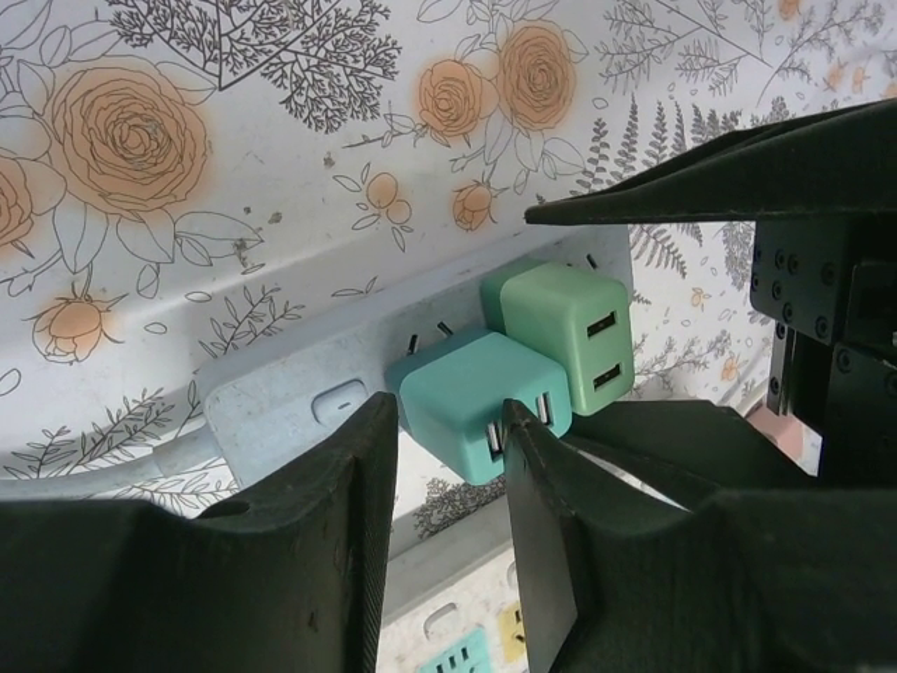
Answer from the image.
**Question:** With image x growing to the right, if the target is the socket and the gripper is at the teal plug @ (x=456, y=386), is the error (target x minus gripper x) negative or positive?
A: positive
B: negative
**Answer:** B

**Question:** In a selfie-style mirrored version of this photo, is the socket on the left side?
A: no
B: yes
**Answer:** A

